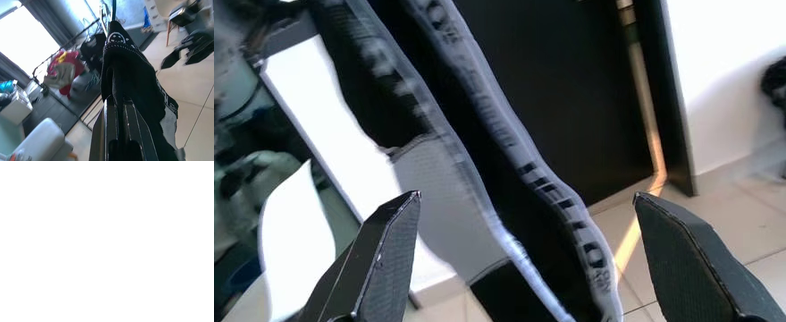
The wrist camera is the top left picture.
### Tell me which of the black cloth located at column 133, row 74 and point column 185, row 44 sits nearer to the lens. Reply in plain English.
Of the black cloth located at column 133, row 74 and point column 185, row 44, the camera is closer to the black cloth located at column 133, row 74.

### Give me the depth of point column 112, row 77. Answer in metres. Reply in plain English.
Point column 112, row 77 appears at a camera distance of 0.108 m.

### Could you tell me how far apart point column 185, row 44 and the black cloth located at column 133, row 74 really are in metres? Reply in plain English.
Measured in 3D, the distance from point column 185, row 44 to the black cloth located at column 133, row 74 is 0.261 m.

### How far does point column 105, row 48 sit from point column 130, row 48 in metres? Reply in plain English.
Point column 130, row 48 and point column 105, row 48 are 0.021 m apart.

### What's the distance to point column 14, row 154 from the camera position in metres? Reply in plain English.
From where the picture was taken, point column 14, row 154 is about 1.182 m away.

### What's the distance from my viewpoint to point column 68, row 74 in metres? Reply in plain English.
The camera sees point column 68, row 74 at a depth of 1.136 m.

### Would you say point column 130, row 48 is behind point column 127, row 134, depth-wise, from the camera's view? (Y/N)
Y.

